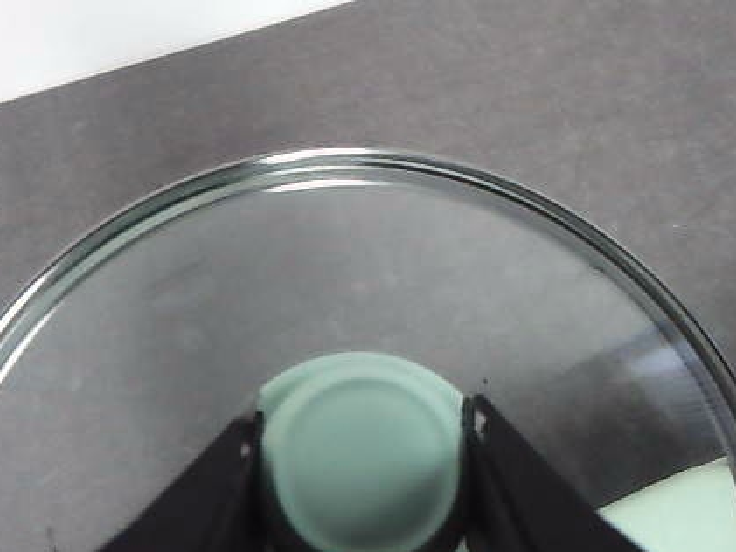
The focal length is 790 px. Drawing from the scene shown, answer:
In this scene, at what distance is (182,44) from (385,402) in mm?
471

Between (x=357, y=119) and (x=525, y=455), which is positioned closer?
(x=525, y=455)

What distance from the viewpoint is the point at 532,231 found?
0.571 feet

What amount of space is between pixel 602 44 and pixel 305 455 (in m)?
0.50

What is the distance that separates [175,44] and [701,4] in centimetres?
37.1

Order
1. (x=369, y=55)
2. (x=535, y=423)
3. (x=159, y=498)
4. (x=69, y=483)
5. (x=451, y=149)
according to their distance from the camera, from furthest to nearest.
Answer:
(x=369, y=55) → (x=451, y=149) → (x=535, y=423) → (x=69, y=483) → (x=159, y=498)

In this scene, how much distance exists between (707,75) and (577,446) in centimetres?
28.5

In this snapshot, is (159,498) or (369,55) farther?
(369,55)

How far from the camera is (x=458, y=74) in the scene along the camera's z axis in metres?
0.53

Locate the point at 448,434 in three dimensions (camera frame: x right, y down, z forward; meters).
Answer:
(0.011, 0.021, 0.108)

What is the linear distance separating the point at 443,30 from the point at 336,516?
491mm

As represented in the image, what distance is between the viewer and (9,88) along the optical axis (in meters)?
0.50

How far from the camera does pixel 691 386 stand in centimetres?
16.0

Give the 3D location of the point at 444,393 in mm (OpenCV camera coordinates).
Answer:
(11, 17, 113)

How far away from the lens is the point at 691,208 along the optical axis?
485 millimetres

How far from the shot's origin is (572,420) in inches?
15.93

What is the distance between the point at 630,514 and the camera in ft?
1.03

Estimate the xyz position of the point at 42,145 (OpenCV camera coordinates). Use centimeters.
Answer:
(-20.4, -8.2, 49.5)

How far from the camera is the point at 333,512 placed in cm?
10.3

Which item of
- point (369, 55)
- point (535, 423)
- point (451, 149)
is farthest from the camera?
point (369, 55)

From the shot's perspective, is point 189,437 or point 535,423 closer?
point 189,437

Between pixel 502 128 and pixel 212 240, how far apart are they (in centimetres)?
37.0

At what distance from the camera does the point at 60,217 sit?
1.549 ft
